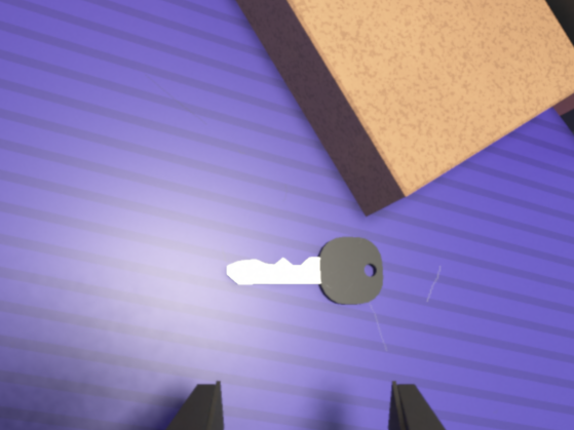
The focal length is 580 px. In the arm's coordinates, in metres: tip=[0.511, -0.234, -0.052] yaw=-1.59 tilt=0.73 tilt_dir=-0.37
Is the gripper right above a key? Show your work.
Key: pixel (323, 270)
Spot straight below the gripper: (271, 392)
Error right in the image ≈ 0.014 m
Error up in the image ≈ 0.034 m
Image right, in the arm's axes = (cos(yaw), sin(yaw)) = (cos(-1.59), sin(-1.59)) = (-0.019, -1.000)
Image up, in the arm's axes = (-sin(yaw), cos(yaw)) = (1.000, -0.019)
Move = error right × image right + error up × image up = 0.014 × (-0.019, -1.000) + 0.034 × (1.000, -0.019) = (0.034, -0.015) m
New position = tip + move = (0.511, -0.234) + (0.034, -0.015) = (0.545, -0.249) m
Length of the move = √(0.034² + (-0.015)²) = 0.037 m
Lined up (within 0.02 m)? 0.037 ≥ 0.02, so no
